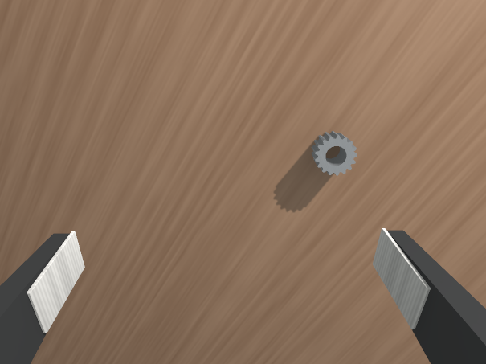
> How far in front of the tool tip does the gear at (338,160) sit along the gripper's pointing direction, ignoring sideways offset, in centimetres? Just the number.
10.3
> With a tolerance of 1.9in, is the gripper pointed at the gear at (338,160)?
Nope
